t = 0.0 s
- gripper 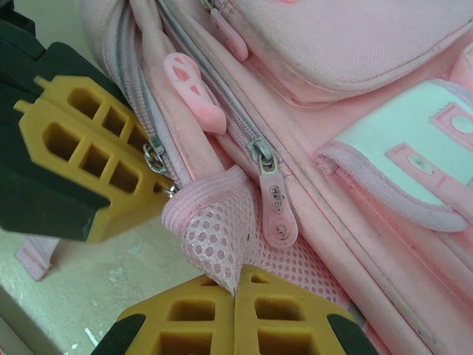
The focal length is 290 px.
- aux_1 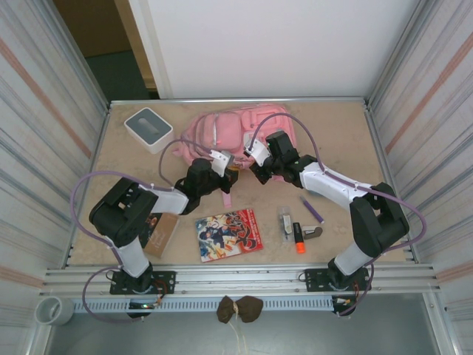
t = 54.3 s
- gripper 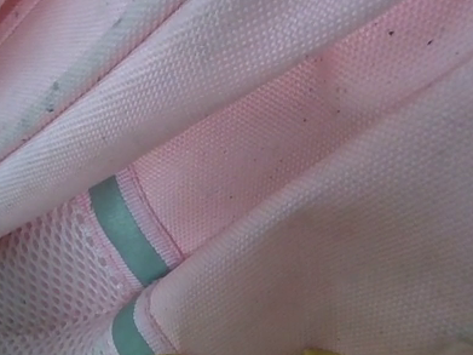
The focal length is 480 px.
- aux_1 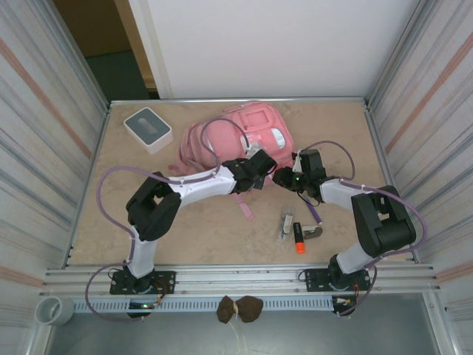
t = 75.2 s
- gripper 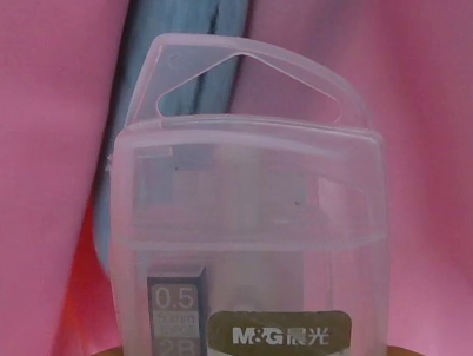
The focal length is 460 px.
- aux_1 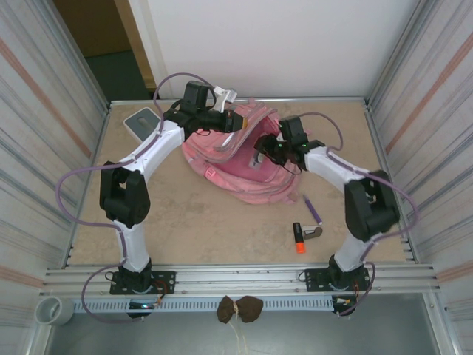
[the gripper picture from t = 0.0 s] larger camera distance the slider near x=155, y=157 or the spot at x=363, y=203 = the spot at x=363, y=203
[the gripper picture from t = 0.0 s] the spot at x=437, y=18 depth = 0.198 meters
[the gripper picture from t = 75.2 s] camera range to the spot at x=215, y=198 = 0.076 meters
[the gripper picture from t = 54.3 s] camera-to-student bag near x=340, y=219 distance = 0.077 meters
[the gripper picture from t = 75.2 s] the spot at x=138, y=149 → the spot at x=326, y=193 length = 0.032 meters
